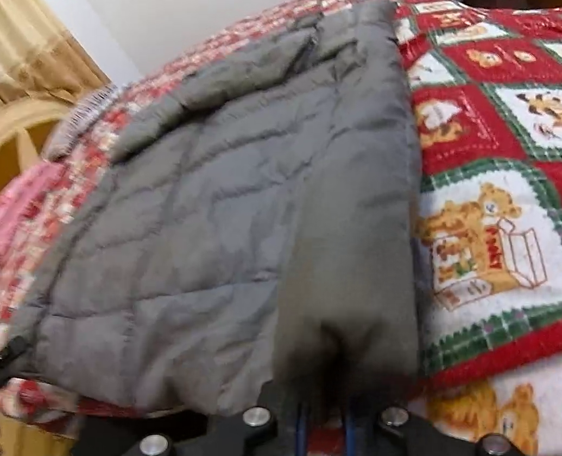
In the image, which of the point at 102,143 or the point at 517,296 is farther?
the point at 102,143

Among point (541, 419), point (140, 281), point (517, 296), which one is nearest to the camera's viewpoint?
point (541, 419)

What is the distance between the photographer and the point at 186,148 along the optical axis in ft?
1.053

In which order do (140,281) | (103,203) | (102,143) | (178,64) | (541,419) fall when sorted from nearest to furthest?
(541,419) < (140,281) < (103,203) < (102,143) < (178,64)

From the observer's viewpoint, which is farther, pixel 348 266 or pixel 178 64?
pixel 178 64

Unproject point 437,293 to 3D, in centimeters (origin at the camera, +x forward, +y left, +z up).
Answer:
(12.5, -6.4, -2.6)

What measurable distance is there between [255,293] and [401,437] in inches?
4.32

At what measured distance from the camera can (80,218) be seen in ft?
1.213

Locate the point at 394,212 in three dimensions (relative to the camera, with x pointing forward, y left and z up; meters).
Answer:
(0.121, -0.042, 0.006)

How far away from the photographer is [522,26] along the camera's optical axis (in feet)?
0.793

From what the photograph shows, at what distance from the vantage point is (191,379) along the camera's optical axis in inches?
6.22

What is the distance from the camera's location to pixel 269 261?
0.568ft

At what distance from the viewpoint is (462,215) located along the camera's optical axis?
14.2 cm

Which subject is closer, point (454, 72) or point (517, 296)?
point (517, 296)

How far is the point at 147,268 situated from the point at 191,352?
0.272 ft

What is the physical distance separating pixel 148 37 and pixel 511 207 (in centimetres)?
260.3

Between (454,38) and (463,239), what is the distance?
26.3cm

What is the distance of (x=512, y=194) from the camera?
134mm

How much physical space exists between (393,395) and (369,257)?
4.5cm

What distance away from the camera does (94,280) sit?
0.867 ft

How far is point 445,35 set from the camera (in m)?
0.284

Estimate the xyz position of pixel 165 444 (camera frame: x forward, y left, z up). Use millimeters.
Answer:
(66, 30, -51)

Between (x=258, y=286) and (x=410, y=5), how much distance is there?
1.684 feet
